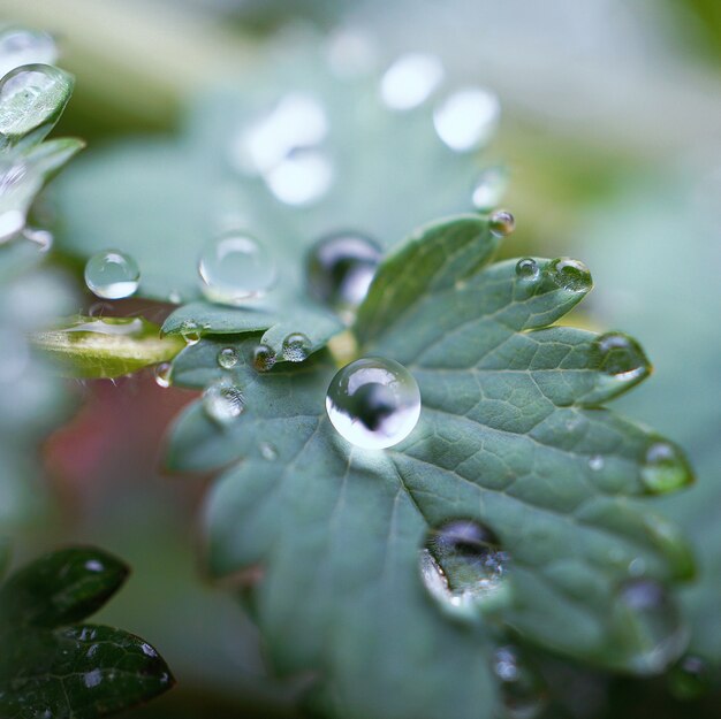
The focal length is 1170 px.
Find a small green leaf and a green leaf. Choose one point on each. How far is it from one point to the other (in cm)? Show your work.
Small green leaf: pixel (107, 345), depth ≈ 5.5 cm
Green leaf: pixel (245, 201), depth ≈ 7.9 cm
Difference in the image plane ≈ 1.1 cm
Depth difference = 7.9 − 5.5 = 2.4 cm
Distance = √(difference in the image plane² + depth difference²) = √(1.1² + 2.4²) = 2.6 cm
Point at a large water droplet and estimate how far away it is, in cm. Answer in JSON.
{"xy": [373, 403], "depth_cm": 5.5}
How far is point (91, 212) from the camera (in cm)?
7.5
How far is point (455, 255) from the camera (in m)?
0.060
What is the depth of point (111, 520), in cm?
7.8
